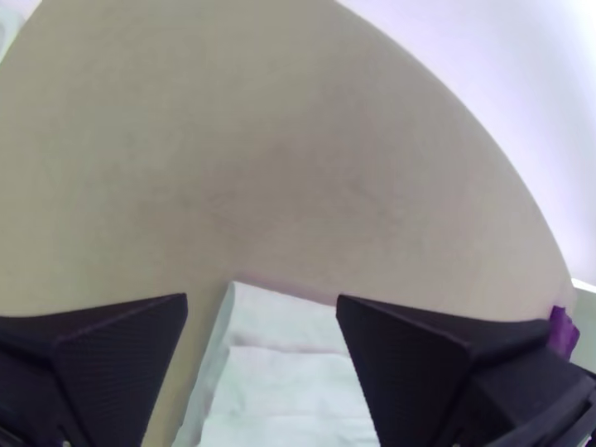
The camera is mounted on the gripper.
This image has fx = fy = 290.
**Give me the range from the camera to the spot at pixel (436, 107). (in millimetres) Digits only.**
217

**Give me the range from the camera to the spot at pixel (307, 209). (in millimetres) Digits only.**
181

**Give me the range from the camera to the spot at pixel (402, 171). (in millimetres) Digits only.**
206

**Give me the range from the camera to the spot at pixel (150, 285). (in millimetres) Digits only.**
151

